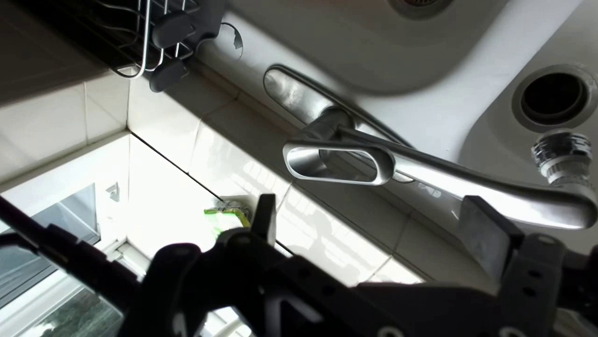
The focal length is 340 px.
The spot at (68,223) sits 63.6 cm from the camera.
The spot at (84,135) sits 49.1 cm from the camera.
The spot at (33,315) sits 61.0 cm from the camera.
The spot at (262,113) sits 51.5 cm from the camera.
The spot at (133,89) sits 50.6 cm from the camera.
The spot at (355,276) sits 47.2 cm from the camera.
